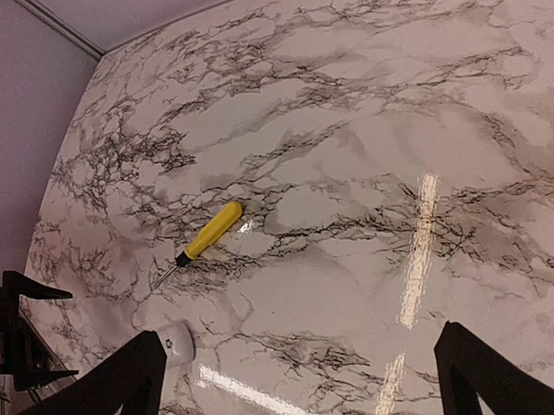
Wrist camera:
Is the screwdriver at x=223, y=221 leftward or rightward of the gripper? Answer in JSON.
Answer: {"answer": "left"}
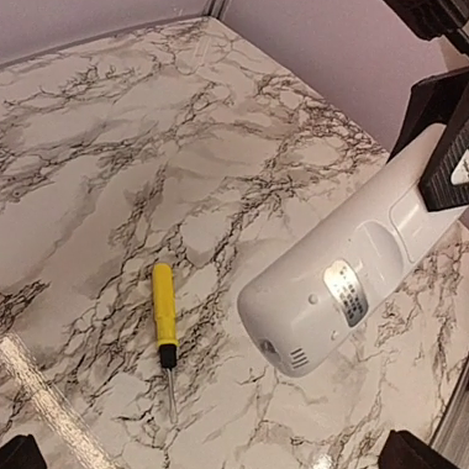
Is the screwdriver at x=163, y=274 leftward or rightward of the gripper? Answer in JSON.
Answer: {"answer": "left"}
